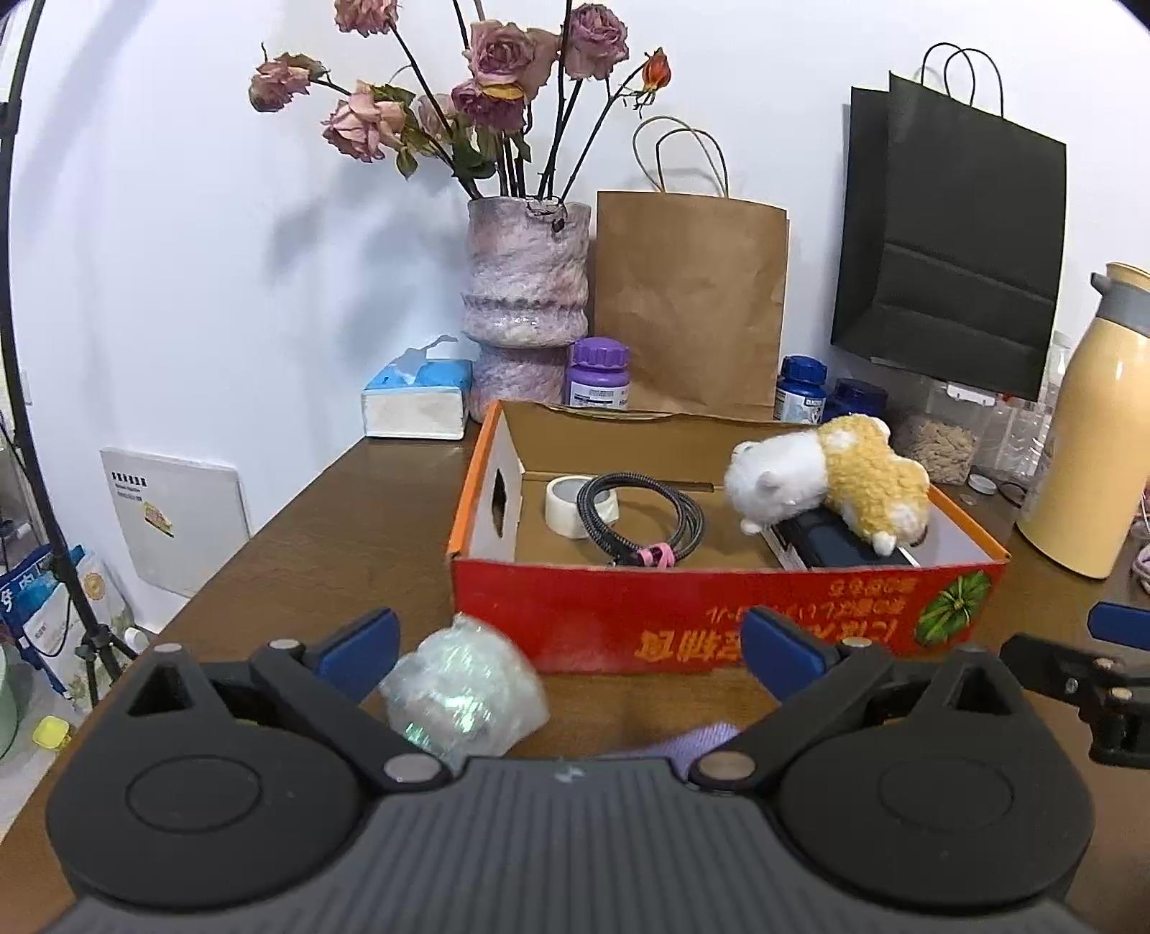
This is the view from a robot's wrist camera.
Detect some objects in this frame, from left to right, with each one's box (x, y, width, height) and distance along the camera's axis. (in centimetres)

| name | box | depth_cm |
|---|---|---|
| blue tissue pack | [362, 360, 110, 80] | 51.4 |
| red cardboard box | [448, 402, 560, 270] | 23.4 |
| stone flower vase | [463, 198, 128, 223] | 48.7 |
| white tape roll | [545, 475, 75, 64] | 37.8 |
| purple plastic jar | [566, 337, 64, 73] | 51.7 |
| black coiled cable | [576, 472, 129, 95] | 37.6 |
| brown paper bag | [594, 117, 194, 303] | 51.7 |
| yellow white plush toy | [724, 415, 205, 141] | 29.8 |
| black paper bag | [832, 74, 234, 325] | 40.9 |

